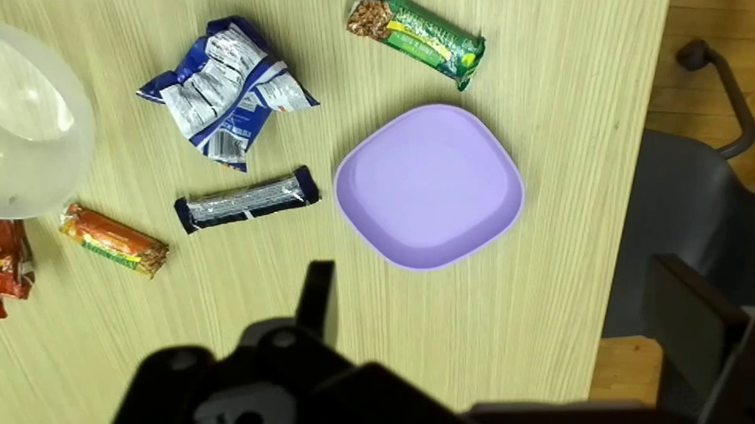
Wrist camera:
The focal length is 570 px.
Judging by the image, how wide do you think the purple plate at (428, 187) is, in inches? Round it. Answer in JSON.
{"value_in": 7}
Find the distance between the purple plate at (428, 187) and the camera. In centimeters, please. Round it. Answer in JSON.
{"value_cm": 64}
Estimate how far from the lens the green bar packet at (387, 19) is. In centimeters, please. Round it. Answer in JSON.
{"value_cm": 52}
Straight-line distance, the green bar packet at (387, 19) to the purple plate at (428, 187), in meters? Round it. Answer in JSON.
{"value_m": 0.20}
